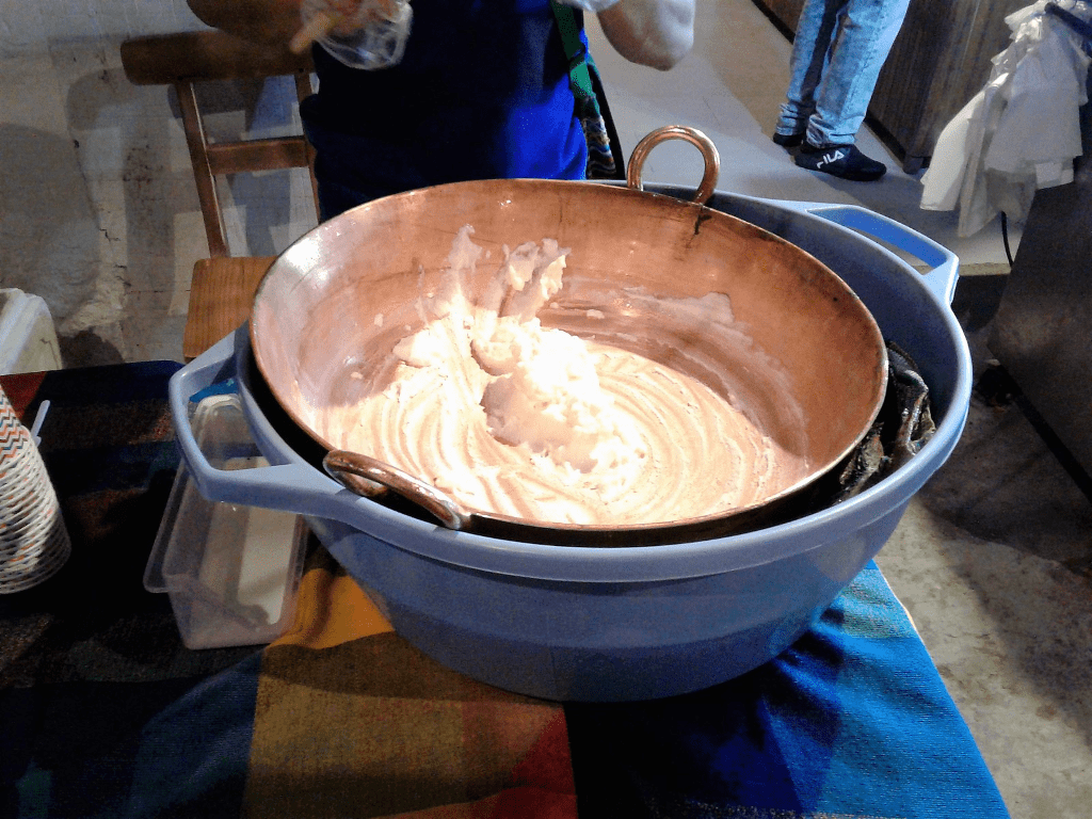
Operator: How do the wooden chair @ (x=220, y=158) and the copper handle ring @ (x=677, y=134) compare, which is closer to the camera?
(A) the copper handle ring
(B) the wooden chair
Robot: A
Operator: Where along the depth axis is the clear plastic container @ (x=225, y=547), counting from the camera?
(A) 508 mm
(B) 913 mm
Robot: B
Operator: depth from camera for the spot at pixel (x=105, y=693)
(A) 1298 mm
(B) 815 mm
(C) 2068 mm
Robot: B
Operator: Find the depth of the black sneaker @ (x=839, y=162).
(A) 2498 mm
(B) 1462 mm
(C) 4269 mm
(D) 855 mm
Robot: A
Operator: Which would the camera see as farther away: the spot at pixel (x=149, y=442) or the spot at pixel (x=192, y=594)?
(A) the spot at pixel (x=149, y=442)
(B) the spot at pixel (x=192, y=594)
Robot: A
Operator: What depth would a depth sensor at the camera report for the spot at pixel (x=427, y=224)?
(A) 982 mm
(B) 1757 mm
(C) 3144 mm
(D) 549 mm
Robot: A
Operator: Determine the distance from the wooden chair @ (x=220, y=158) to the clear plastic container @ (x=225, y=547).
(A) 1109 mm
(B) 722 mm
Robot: B
